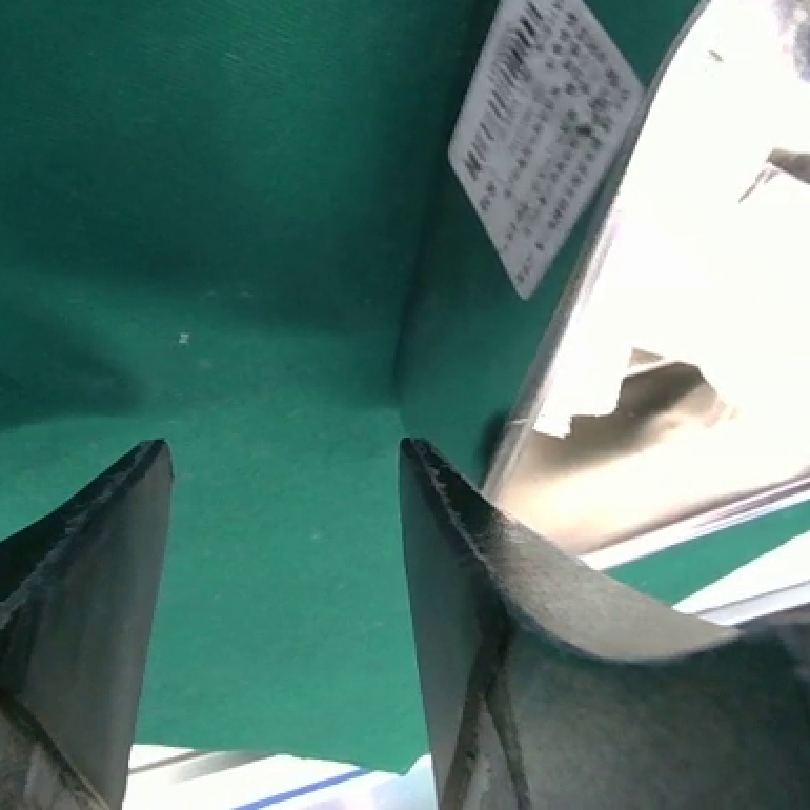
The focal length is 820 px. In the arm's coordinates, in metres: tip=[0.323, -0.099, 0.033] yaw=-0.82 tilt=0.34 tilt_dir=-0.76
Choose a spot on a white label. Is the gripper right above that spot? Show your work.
White label: at (554, 93)
Where the gripper would land: (256, 371)
Offset right in the image ≈ 0.037 m
Offset up in the image ≈ 0.068 m
Image right, in the arm's axes = (cos(yaw), sin(yaw)) = (cos(-0.82), sin(-0.82)) = (0.682, -0.731)
Image up, in the arm's axes = (-sin(yaw), cos(yaw)) = (0.731, 0.682)
Move = offset right * image right + offset up * image up = 0.037 * (0.682, -0.731) + 0.068 * (0.731, 0.682) = (0.075, 0.019) m
New position = tip + move = (0.323, -0.099) + (0.075, 0.019) = (0.398, -0.080) m
Length of the move = sqrt(0.075^2 + 0.019^2) = 0.077 m
Lined up (within 0.02 m)? 0.077 >= 0.02, so no
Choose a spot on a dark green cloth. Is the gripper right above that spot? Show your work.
Dark green cloth: at (49, 104)
Where the gripper would land: (256, 371)
Offset right in the image ≈ -0.024 m
Offset up in the image ≈ 0.066 m
Image right, in the arm's axes = (cos(yaw), sin(yaw)) = (cos(-0.82), sin(-0.82)) = (0.682, -0.731)
Image up, in the arm's axes = (-sin(yaw), cos(yaw)) = (0.731, 0.682)
Move = offset right * image right + offset up * image up = -0.024 * (0.682, -0.731) + 0.066 * (0.731, 0.682) = (0.032, 0.063) m
New position = tip + move = (0.323, -0.099) + (0.032, 0.063) = (0.355, -0.036) m
Length of the move = sqrt(0.032^2 + 0.063^2) = 0.071 m
Lined up (within 0.02 m)? 0.071 >= 0.02, so no
